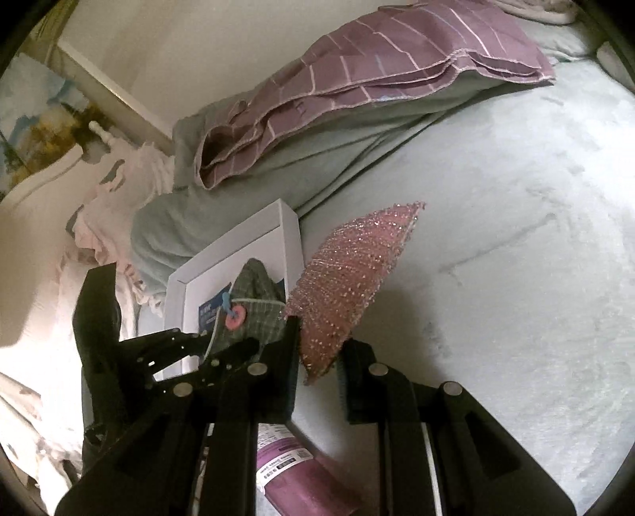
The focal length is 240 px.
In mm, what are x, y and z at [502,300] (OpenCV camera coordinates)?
(138, 28, 140)

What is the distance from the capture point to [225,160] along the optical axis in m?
0.317

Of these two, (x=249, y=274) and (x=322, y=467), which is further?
(x=249, y=274)

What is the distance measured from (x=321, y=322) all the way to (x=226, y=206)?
11.15 inches

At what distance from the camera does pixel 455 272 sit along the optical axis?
0.175 meters

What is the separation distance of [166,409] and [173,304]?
0.386 m

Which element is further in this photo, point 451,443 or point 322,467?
point 322,467

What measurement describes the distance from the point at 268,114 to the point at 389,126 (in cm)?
15.3

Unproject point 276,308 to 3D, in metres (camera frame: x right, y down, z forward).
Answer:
(-0.037, 0.043, 0.225)

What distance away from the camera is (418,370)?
0.158 meters

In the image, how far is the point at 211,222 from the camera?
1.140ft

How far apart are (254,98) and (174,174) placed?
1.158 feet

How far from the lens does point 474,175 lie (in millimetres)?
200

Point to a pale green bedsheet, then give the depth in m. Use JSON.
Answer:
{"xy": [516, 278], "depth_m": 0.139}

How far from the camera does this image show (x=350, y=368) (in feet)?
0.262

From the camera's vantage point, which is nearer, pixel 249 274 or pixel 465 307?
pixel 465 307

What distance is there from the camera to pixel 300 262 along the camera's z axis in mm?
277

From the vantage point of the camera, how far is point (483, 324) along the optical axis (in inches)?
5.62
